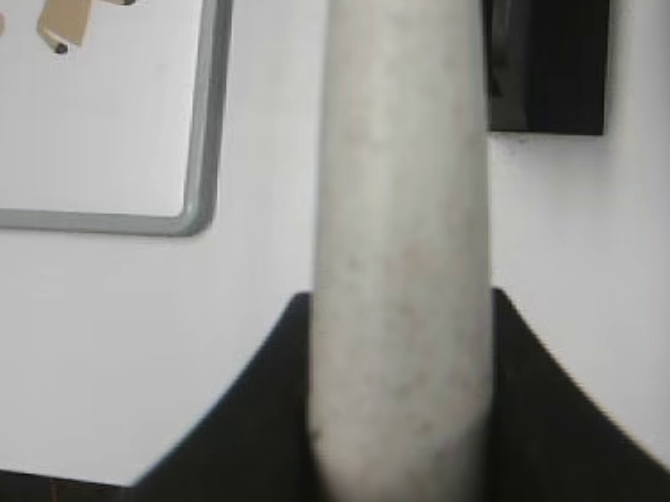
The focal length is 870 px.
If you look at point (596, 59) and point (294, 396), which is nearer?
point (294, 396)

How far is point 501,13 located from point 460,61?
6.24 inches

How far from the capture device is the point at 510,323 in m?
0.109

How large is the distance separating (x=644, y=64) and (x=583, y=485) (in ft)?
1.000

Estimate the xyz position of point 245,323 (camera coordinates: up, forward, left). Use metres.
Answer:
(-0.031, 0.386, 0.038)

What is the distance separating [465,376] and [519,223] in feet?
0.890

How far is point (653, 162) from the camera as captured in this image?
34.3cm

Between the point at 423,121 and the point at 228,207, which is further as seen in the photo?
the point at 228,207

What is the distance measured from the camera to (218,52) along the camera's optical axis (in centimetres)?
39.1

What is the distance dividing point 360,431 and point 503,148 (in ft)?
0.927

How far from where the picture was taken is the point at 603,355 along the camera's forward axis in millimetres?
346

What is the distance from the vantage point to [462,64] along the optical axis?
0.310 feet

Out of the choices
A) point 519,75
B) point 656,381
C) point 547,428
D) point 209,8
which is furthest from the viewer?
point 209,8

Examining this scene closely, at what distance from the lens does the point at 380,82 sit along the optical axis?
9.3 cm

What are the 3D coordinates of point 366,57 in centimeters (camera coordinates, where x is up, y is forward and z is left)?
(2.1, 9.4, -0.3)

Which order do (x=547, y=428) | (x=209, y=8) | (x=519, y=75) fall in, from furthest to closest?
(x=209, y=8) → (x=519, y=75) → (x=547, y=428)

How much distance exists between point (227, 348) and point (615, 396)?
0.163 metres

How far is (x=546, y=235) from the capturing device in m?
0.353

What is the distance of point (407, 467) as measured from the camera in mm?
91

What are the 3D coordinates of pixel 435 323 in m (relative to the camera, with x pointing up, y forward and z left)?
(-0.007, 0.091, -0.010)

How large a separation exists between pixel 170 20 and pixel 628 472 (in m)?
0.355

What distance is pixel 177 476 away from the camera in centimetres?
8.2

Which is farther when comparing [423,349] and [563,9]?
[563,9]
